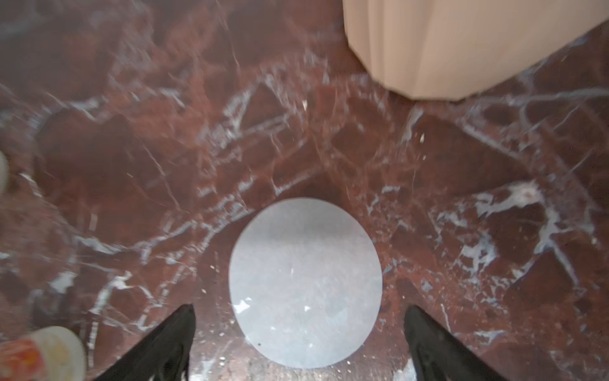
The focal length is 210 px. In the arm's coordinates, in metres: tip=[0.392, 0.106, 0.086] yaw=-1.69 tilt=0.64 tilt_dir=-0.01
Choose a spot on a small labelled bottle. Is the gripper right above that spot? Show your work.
Small labelled bottle: pixel (45, 356)
Spot straight below the gripper: (306, 277)
Offset right in the picture ≈ -0.189 m
Offset up in the picture ≈ -0.052 m
Picture right, in the arm's axes = (cos(yaw), sin(yaw)) = (cos(-1.69), sin(-1.69)) = (-0.119, -0.993)
Picture up, in the arm's axes = (-sin(yaw), cos(yaw)) = (0.993, -0.119)
Move = offset right · picture right + offset up · picture up = -0.189 · (-0.119, -0.993) + (-0.052) · (0.993, -0.119) = (-0.029, 0.194) m
Goal = tip + move = (0.392, 0.106) + (-0.029, 0.194) = (0.363, 0.300) m
Distance to move = √((-0.029)² + 0.194²) = 0.196 m
Lined up (within 0.02 m)? 0.196 ≥ 0.02, so no
